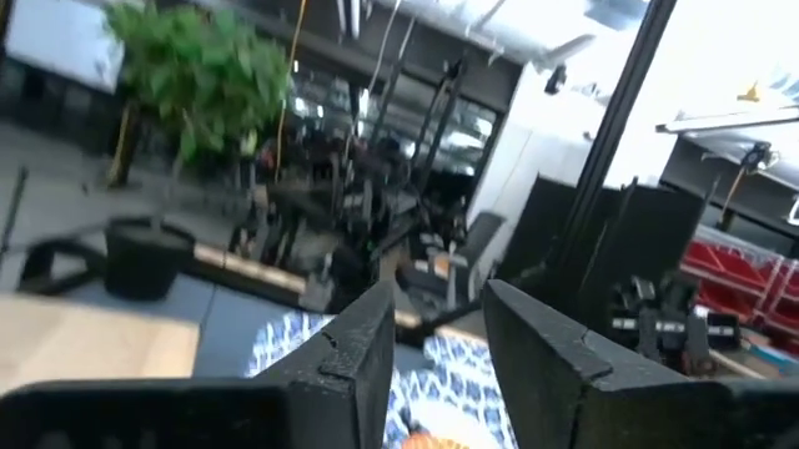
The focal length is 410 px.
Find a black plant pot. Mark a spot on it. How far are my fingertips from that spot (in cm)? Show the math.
Where the fingertips would meet: pixel (440, 299), depth: about 11.0 cm
Black plant pot: pixel (151, 253), depth: about 57.9 cm
Ahead = object depth - fingertip depth = 57.9 - 11.0 = 46.9 cm
Right of the fingertips: about -37.3 cm
Down from the fingertips: about 1.7 cm
Total distance = sqrt(ahead^2 + right^2 + down^2) = sqrt(46.9^2 + (-37.3)^2 + 1.7^2) = 59.9 cm
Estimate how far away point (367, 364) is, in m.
0.067
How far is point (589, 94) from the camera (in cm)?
456.0
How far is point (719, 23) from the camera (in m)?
3.513
